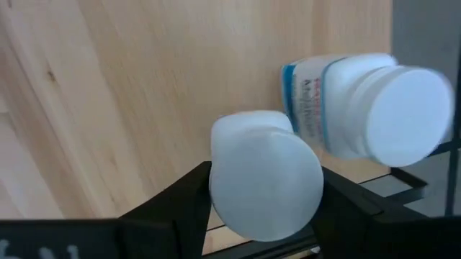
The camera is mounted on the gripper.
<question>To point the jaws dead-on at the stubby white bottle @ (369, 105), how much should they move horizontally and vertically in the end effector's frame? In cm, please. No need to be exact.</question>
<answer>4 cm right, 3 cm up</answer>
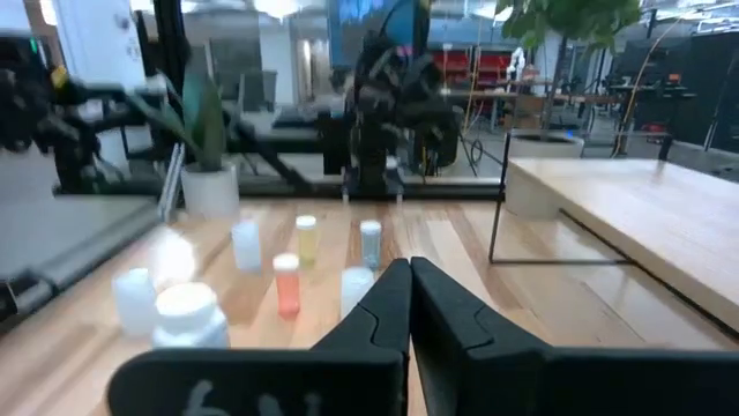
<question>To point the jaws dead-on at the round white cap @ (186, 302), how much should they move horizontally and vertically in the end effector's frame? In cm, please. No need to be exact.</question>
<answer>15 cm left, 10 cm down</answer>
